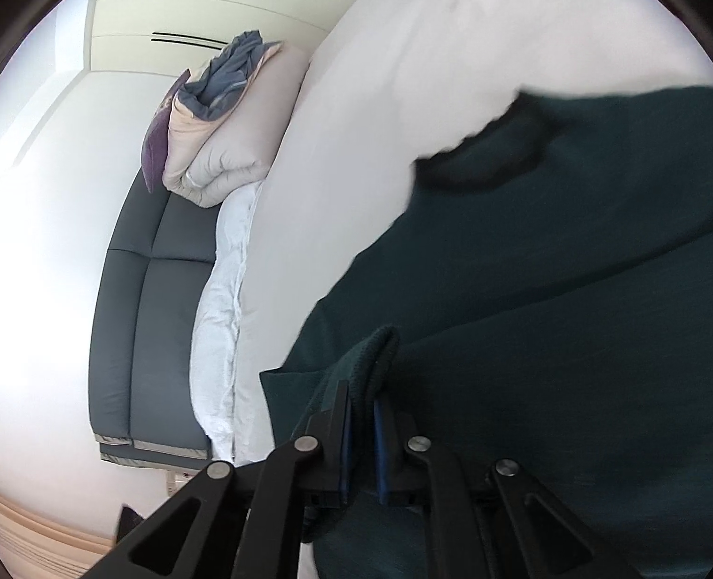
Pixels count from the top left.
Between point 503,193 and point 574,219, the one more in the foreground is point 574,219.
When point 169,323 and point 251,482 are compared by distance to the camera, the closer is point 251,482.
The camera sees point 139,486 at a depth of 87.0 centimeters.
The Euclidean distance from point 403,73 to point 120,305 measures 140.2 centimeters.
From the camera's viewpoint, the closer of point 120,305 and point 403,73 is point 403,73.
